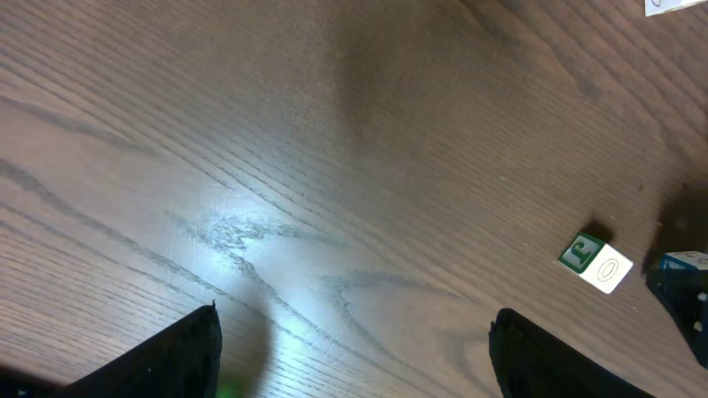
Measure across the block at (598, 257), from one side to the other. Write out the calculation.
Real span ≈ 3.1 cm
Opposite edges: (583, 279), (607, 245)
Span in pixels = √((607 - 583)² + (279 - 245)²) = 42 px
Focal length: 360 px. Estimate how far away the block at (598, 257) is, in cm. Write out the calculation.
Distance from the camera = focal length · real span / span in pixels = 360 · 3.1 / 42 = 26.6 cm
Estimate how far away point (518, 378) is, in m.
0.082
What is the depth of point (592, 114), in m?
0.268
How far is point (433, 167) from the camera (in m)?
0.266
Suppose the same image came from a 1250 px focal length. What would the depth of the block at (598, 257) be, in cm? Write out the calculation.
Distance from the camera = focal length · real span / span in pixels = 1250 · 3.1 / 42 = 92.3 cm
